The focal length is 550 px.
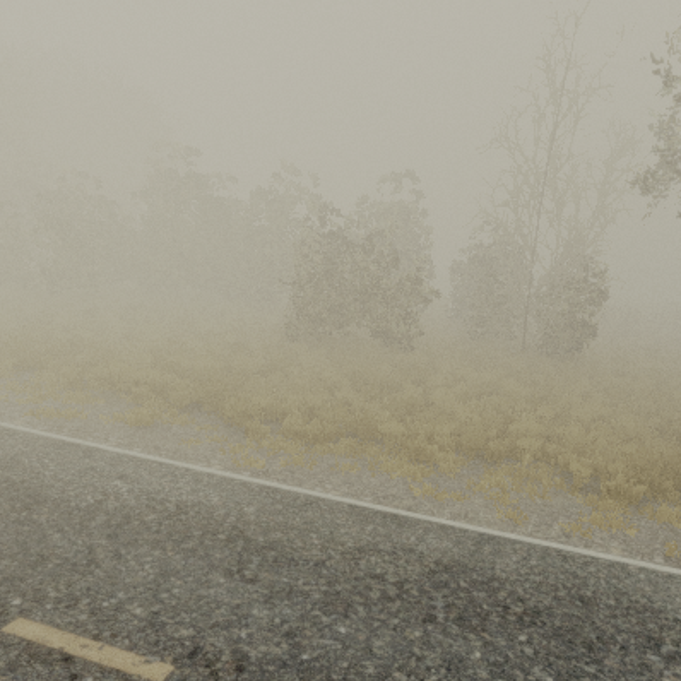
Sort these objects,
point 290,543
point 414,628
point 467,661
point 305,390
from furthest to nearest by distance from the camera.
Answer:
1. point 305,390
2. point 290,543
3. point 414,628
4. point 467,661

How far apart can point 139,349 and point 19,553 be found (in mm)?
10543

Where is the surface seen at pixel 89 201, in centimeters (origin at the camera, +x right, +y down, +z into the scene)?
(-1164, -656, 2736)

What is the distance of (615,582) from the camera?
585 cm

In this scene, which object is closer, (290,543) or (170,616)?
(170,616)

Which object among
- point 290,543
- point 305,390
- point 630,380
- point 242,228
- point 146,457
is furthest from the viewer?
point 242,228

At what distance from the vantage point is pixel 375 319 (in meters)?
19.1

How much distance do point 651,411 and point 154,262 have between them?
2202 cm

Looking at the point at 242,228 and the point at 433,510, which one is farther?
the point at 242,228

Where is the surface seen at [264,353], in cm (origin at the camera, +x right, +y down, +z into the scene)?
(-225, 40, 1711)

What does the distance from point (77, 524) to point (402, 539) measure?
145 inches

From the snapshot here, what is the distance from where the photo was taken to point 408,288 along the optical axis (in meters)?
18.2

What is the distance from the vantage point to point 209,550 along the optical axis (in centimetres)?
606

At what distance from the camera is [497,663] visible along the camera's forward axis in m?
4.50

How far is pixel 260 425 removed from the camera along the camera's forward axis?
1024cm

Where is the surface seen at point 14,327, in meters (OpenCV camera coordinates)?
(-10.04, -0.39, 18.31)

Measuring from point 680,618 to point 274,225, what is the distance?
23955 mm

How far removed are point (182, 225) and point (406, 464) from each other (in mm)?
21398

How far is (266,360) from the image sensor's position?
58.0 ft

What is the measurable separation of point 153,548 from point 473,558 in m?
3.53

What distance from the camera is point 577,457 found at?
32.1 ft

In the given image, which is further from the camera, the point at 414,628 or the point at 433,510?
the point at 433,510
